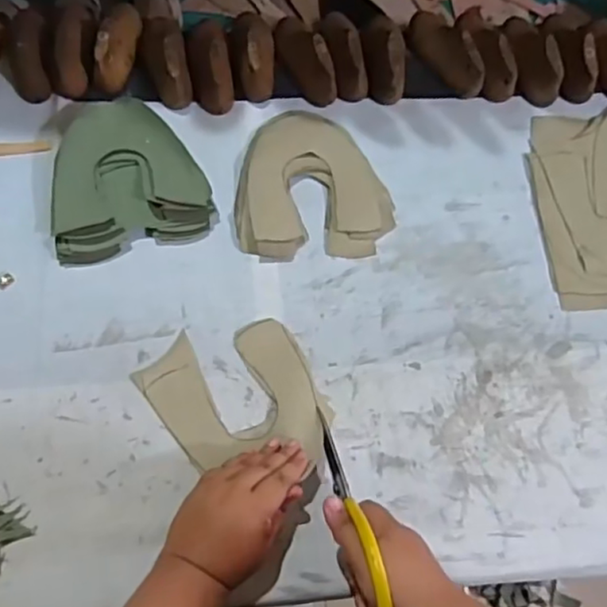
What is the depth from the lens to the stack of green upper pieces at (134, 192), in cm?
69.5
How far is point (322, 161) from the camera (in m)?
0.705
